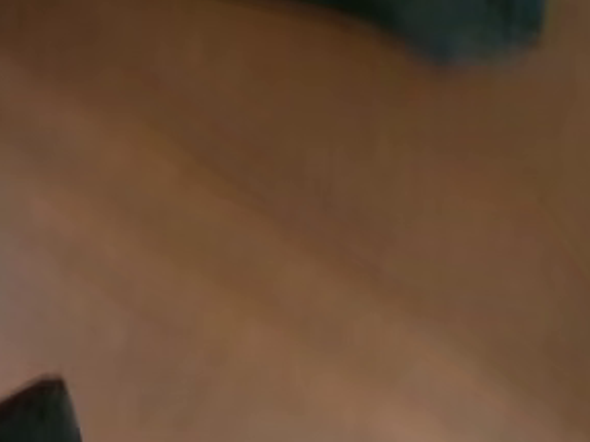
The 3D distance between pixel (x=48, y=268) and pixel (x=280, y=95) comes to 18.0 cm.
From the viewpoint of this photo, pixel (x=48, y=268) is 44.3 cm away.
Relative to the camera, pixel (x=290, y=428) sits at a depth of 44.9 cm.
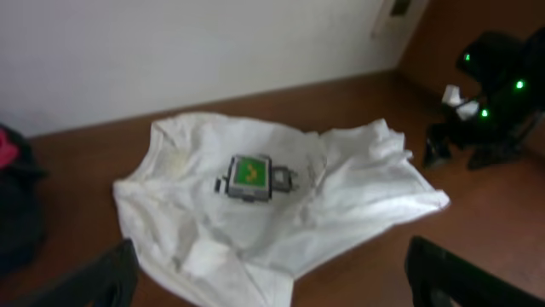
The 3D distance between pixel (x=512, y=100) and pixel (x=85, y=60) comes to 67.2 cm.
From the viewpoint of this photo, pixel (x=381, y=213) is 50.1 cm away.
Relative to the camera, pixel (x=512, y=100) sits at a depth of 38.2 cm.
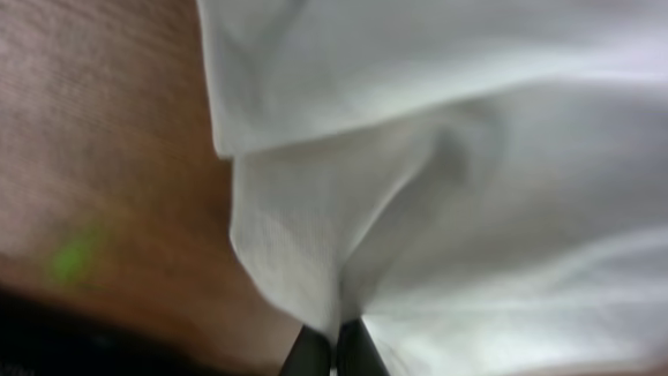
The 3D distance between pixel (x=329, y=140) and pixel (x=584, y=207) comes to 7.9 cm.
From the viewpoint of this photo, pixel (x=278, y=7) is 8.8 cm away.
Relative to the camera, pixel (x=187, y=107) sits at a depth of 10.4 cm.
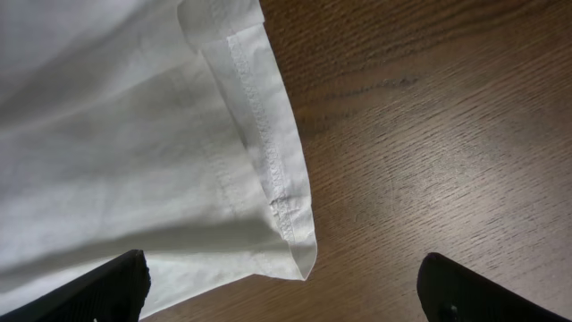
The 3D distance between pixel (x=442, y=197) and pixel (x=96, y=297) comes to 17.3 cm.
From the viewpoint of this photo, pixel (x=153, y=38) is 13.8 cm away.
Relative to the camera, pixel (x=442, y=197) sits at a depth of 17.1 cm.
